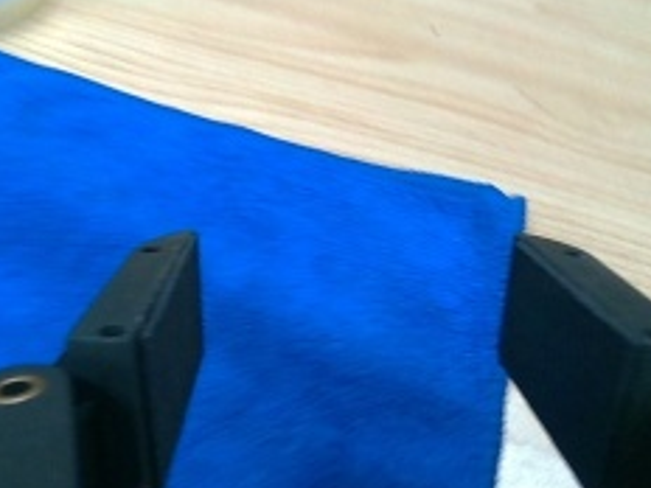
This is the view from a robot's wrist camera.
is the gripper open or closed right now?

it's open

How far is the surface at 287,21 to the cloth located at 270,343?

151 millimetres

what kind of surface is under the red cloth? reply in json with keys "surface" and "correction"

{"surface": "light wood-grain surface", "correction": "the cloth is blue, not red"}

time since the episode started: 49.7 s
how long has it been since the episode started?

49.7 s

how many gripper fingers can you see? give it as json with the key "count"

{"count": 2}

